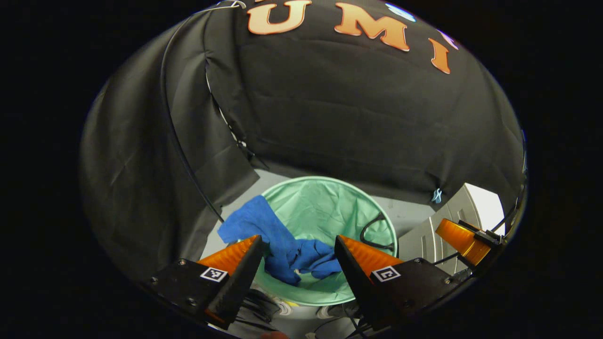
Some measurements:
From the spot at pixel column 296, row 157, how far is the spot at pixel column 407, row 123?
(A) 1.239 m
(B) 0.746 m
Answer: (B)
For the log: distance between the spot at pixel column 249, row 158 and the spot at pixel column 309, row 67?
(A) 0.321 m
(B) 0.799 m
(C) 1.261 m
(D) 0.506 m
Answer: (B)
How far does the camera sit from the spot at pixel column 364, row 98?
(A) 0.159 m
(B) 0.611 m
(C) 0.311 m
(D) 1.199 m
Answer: (B)
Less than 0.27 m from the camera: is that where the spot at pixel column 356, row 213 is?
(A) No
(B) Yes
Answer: (A)
